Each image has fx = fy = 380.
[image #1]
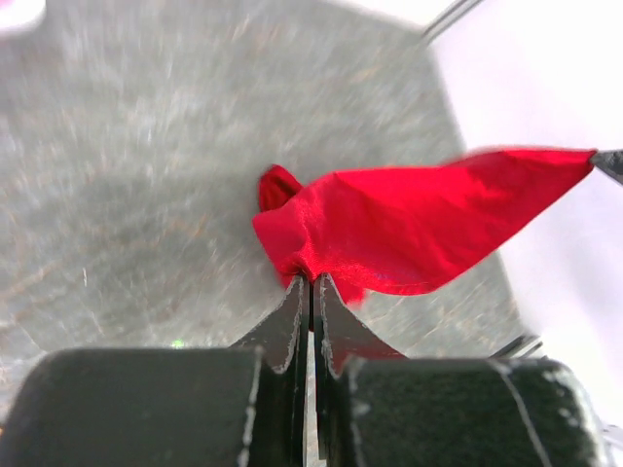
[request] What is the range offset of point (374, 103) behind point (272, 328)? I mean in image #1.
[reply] approx. 23.3 inches
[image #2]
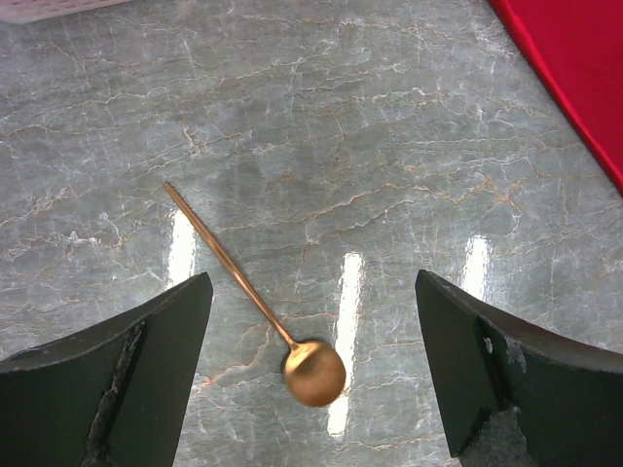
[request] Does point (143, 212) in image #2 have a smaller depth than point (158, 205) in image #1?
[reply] yes
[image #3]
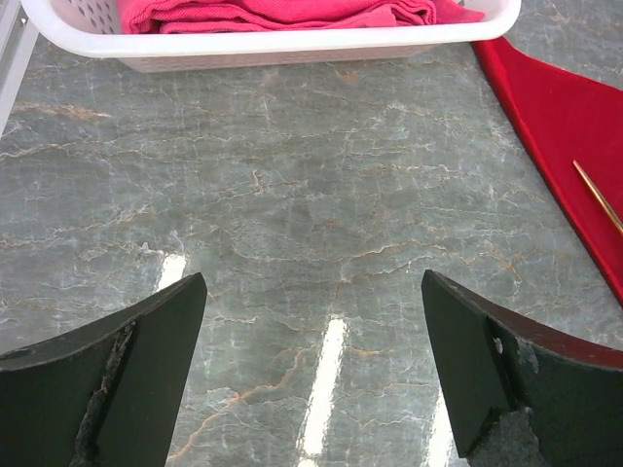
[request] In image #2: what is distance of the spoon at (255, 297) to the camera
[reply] approx. 11.9 inches
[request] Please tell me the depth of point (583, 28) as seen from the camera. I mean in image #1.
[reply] approx. 26.5 inches
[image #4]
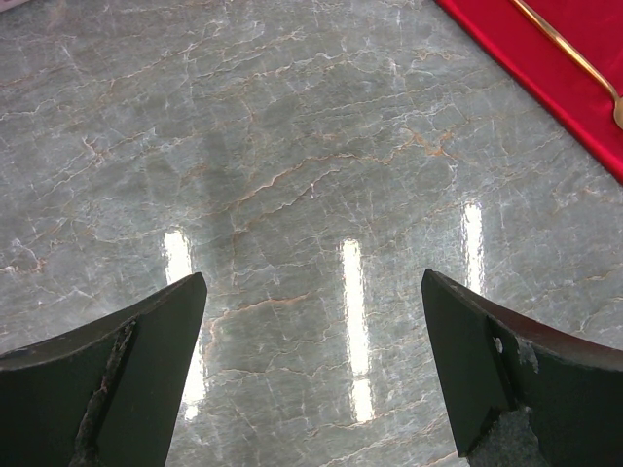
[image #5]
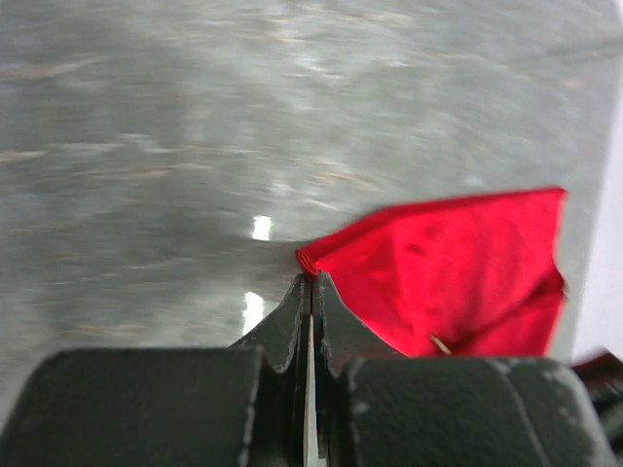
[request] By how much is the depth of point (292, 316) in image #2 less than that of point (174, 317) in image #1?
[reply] 3.0 inches
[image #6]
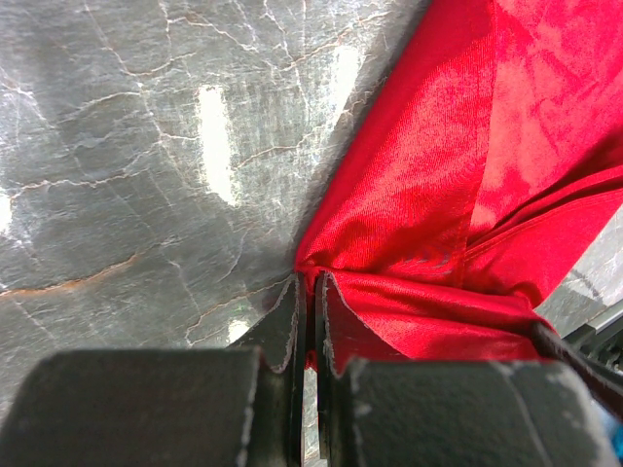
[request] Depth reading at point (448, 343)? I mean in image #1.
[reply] approx. 24.8 inches
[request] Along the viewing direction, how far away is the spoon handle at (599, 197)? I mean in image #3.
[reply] approx. 17.3 inches
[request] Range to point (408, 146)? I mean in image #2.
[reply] approx. 12.8 inches
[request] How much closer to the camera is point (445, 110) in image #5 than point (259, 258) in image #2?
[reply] 1.8 inches
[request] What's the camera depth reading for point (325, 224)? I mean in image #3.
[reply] approx. 14.1 inches
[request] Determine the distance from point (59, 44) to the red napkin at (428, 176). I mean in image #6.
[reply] approx. 5.1 inches
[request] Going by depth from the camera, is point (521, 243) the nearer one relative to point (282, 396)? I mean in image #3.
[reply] no
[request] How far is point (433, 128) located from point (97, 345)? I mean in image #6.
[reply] approx. 5.5 inches
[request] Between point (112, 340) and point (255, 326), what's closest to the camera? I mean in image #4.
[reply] point (112, 340)
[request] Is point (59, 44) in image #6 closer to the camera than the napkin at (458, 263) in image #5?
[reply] yes
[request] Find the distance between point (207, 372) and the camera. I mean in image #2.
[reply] approx. 11.9 inches
